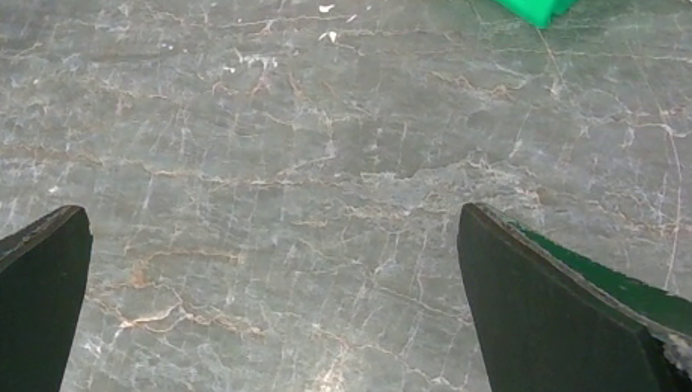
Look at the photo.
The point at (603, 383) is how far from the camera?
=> 9.0cm
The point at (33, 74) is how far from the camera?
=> 49.2cm
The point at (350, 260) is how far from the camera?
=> 36.1cm
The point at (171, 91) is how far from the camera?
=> 44.4cm
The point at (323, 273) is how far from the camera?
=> 36.2cm
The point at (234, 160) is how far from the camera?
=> 40.7cm
